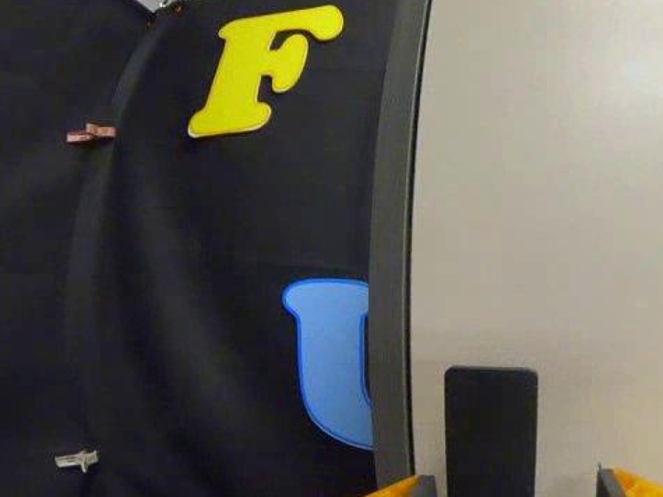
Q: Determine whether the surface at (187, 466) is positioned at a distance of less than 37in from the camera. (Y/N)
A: Y
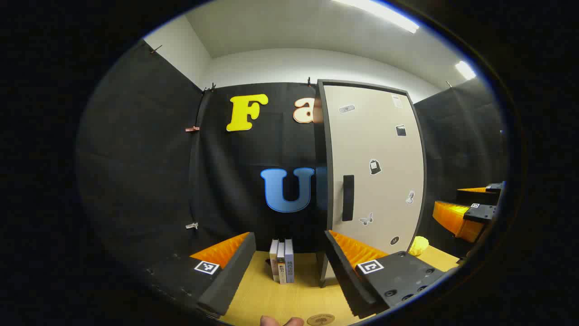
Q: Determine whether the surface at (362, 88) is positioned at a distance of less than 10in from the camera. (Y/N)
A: N
